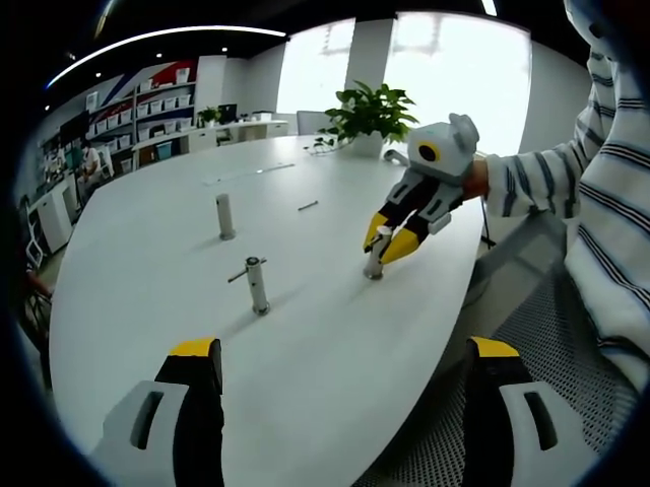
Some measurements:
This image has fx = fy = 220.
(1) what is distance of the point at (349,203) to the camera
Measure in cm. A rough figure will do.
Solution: about 44 cm
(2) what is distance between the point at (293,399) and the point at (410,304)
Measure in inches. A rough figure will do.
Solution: about 6 in
